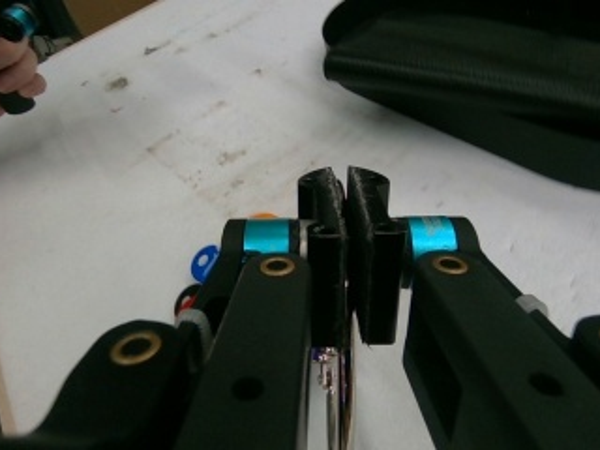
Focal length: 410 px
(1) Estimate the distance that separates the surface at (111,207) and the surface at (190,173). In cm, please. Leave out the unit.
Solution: 5.8
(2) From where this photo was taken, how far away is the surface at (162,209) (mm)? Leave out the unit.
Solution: 267
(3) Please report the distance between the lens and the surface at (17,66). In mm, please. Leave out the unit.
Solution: 308
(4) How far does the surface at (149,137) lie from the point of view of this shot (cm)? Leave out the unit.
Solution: 33.1
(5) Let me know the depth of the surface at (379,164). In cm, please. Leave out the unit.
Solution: 24.7
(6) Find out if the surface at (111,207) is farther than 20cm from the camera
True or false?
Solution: True.
